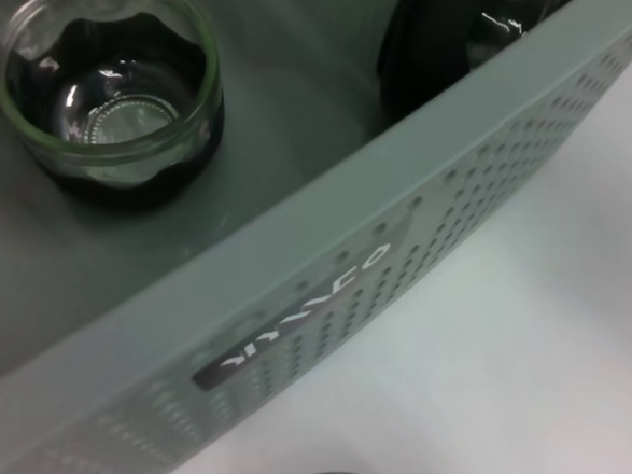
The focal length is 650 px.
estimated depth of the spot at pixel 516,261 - 10.4 inches
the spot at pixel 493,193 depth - 8.2 inches
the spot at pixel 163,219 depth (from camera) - 10.3 inches
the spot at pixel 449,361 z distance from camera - 9.7 inches
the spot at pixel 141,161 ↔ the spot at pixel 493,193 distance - 4.6 inches
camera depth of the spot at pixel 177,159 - 9.3 inches
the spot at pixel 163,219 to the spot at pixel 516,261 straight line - 5.6 inches
